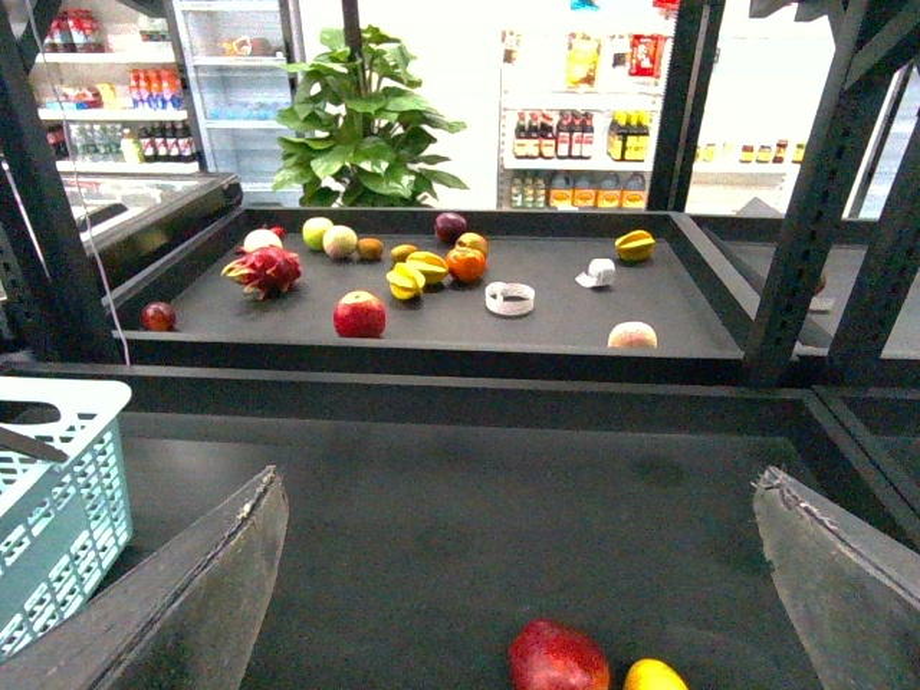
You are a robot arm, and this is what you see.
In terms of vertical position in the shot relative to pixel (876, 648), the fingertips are further up.
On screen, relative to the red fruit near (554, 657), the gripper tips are higher.
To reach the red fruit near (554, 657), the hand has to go right.
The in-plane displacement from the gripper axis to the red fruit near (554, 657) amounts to 6.9 centimetres right and 39.1 centimetres down.
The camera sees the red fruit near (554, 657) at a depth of 47.6 centimetres.
